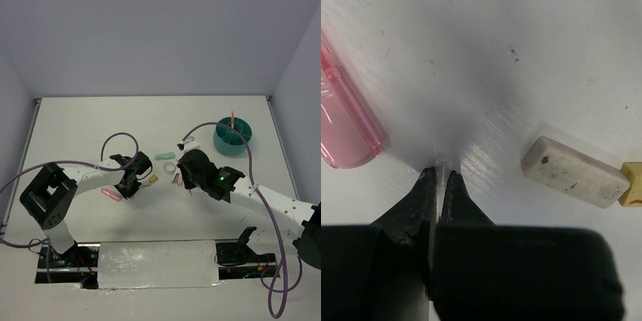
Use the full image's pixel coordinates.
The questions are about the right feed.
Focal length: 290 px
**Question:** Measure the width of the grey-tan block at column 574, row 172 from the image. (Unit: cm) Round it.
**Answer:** 2 centimeters.

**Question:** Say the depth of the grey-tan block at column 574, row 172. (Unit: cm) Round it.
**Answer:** 14 centimeters.

